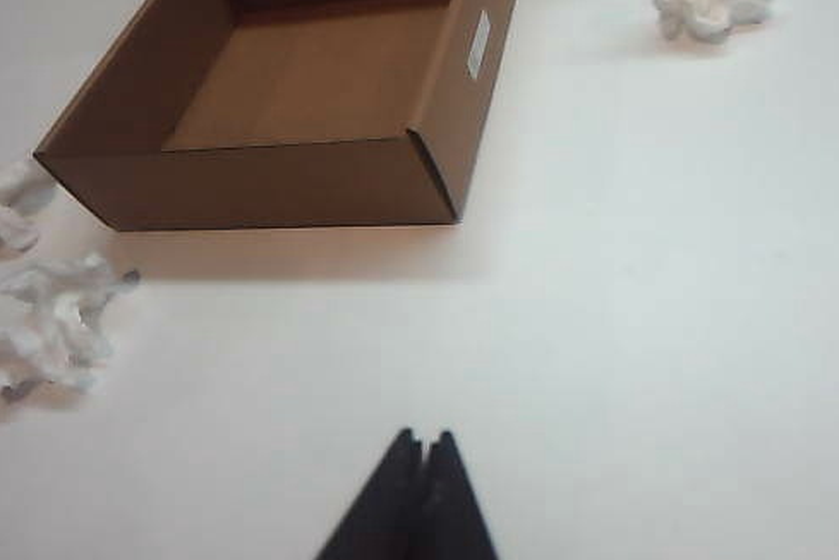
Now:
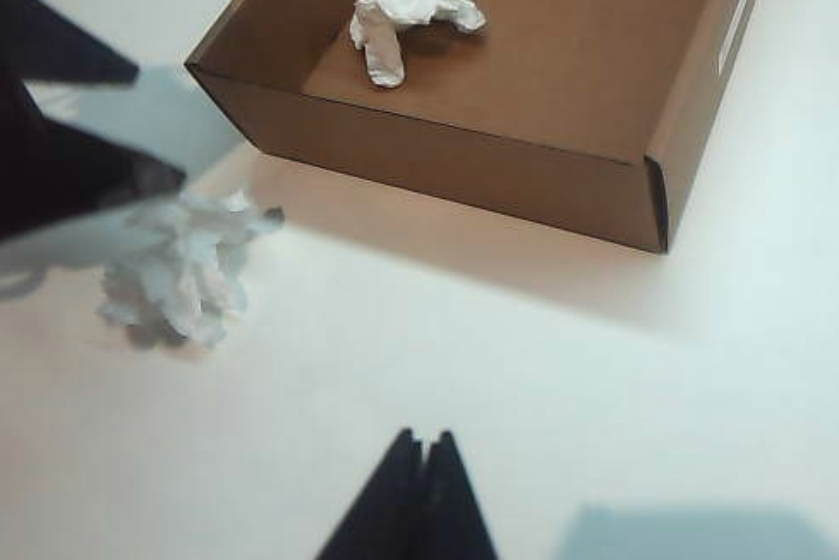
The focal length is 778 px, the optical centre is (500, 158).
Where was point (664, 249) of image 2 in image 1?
[455, 218]
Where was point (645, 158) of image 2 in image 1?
[407, 131]
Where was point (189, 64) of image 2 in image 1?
[37, 154]
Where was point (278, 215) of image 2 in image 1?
[135, 276]
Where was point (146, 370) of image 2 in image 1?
[23, 427]
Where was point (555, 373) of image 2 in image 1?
[378, 331]
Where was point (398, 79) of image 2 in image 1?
hidden
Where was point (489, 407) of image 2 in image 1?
[327, 371]
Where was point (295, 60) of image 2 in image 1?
[138, 149]
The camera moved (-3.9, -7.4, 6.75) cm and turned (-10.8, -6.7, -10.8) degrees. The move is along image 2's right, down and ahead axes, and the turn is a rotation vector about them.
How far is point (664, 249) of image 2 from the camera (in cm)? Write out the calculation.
In image 1: (455, 218)
Lens distortion: small
With the camera's turn undone = (455, 218) rotated by (10.8, 6.7, 10.8) degrees = (549, 71)
Disparity in y = 71 - 249 = -178 px
Pixels from centre = 71 - 158 = -87 px
Depth = (focal length * move down - pixels from centre * move ahead) / disparity = (778 * (-7.4) - (-87) * 6.75) / (-178) = (-5757.2 - (-587.25)) / (-178) = -5169.95 / (-178) = 29.0 cm
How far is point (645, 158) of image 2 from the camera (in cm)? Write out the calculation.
In image 1: (407, 131)
Lens distortion: small
With the camera's turn undone = (407, 131) rotated by (10.8, 6.7, 10.8) degrees = (518, -26)
Disparity in y = -26 - 158 = -184 px
Pixels from centre = -26 - 158 = -184 px
Depth = (focal length * move down - pixels from centre * move ahead) / disparity = (778 * (-7.4) - (-184) * 6.75) / (-184) = (-5757.2 - (-1242)) / (-184) = -4515.2 / (-184) = 24.5 cm
